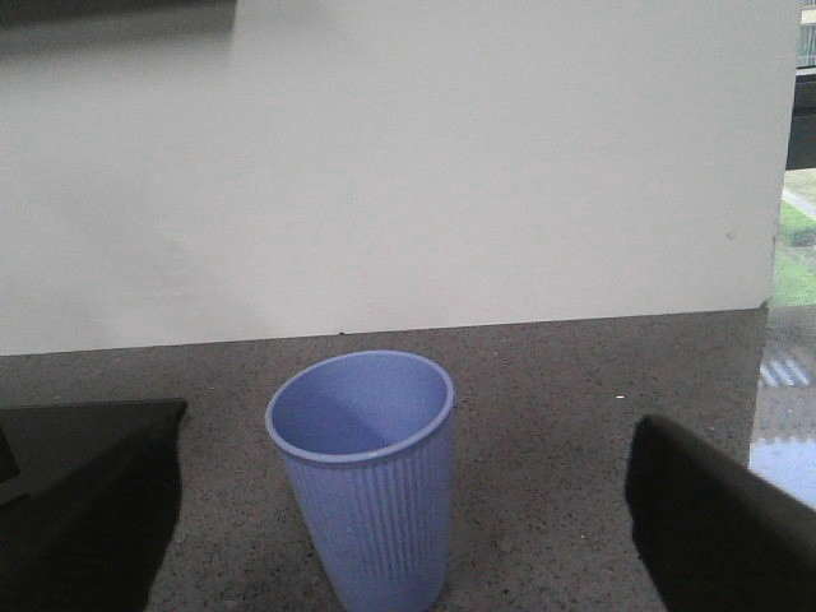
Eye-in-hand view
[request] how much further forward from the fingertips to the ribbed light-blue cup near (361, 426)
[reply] 172 millimeters
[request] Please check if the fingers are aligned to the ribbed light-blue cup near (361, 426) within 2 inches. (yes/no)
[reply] no
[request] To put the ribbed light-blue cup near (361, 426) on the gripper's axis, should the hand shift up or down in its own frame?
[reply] down
